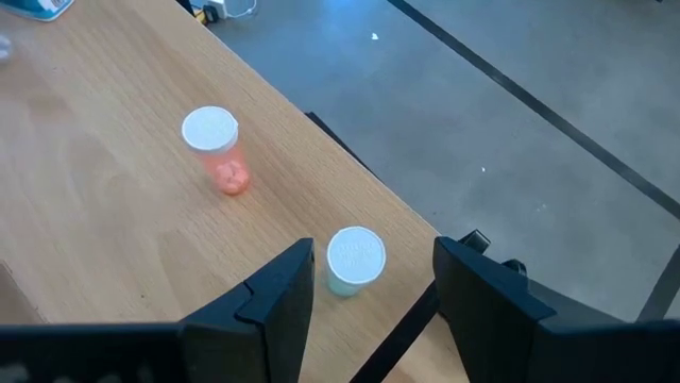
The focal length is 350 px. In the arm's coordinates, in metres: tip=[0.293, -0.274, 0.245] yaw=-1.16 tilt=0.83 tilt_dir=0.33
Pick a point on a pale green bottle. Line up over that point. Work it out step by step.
Pale green bottle: at (354, 261)
Where the gripper would land: (363, 281)
Error right in the image ≈ -0.004 m
Error up in the image ≈ 0.008 m
Image right, in the arm's axes = (cos(yaw), sin(yaw)) = (cos(-1.16), sin(-1.16)) = (0.399, -0.917)
Image up, in the arm's axes = (-sin(yaw), cos(yaw)) = (0.917, 0.399)
Move = error right × image right + error up × image up = -0.004 × (0.399, -0.917) + 0.008 × (0.917, 0.399) = (0.006, 0.007) m
Target = tip + move = (0.293, -0.274) + (0.006, 0.007) = (0.299, -0.267) m
Length of the move = √(0.006² + 0.007²) = 0.009 m
Lined up already (within 0.02 m)? 0.009 < 0.02, so yes
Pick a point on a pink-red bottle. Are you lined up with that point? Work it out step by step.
Pink-red bottle: at (217, 149)
Where the gripper would land: (363, 281)
Error right in the image ≈ -0.071 m
Error up in the image ≈ 0.063 m
Image right, in the arm's axes = (cos(yaw), sin(yaw)) = (cos(-1.16), sin(-1.16)) = (0.399, -0.917)
Image up, in the arm's axes = (-sin(yaw), cos(yaw)) = (0.917, 0.399)
Move = error right × image right + error up × image up = -0.071 × (0.399, -0.917) + 0.063 × (0.917, 0.399) = (0.029, 0.090) m
Target = tip + move = (0.293, -0.274) + (0.029, 0.090) = (0.322, -0.184) m
Length of the move = √(0.029² + 0.090²) = 0.095 m
Lined up (within 0.02 m)? 0.095 ≥ 0.02, so no
